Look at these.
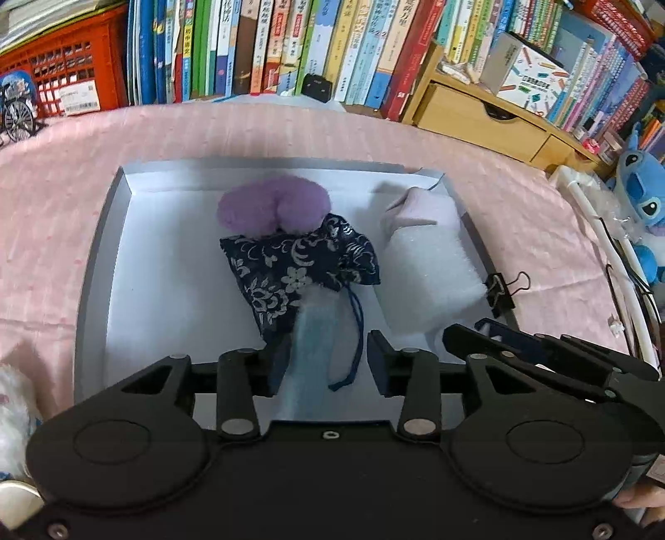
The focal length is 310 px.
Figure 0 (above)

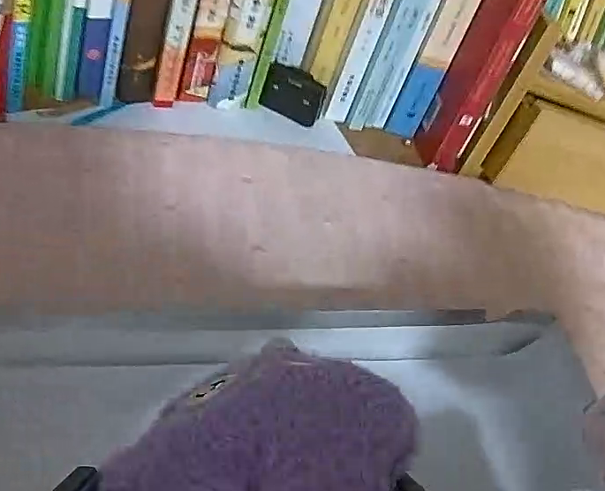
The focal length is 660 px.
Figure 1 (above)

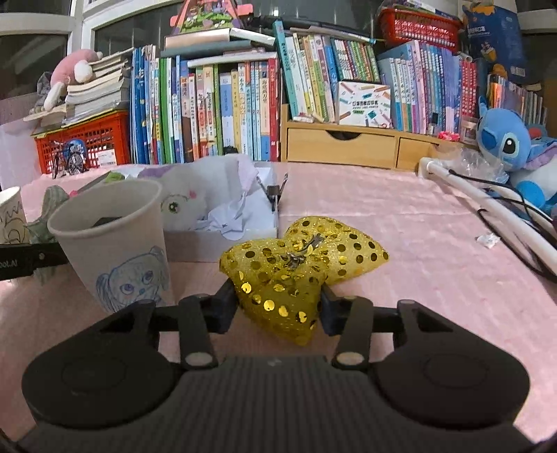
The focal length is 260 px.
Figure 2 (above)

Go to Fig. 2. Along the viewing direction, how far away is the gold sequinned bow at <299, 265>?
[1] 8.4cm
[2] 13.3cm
2
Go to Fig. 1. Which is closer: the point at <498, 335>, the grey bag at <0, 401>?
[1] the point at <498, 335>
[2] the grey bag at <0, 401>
2
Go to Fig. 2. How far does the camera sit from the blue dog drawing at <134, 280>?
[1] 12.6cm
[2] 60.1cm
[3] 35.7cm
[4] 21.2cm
1
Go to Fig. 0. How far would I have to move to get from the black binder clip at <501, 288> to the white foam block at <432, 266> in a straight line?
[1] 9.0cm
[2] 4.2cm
1
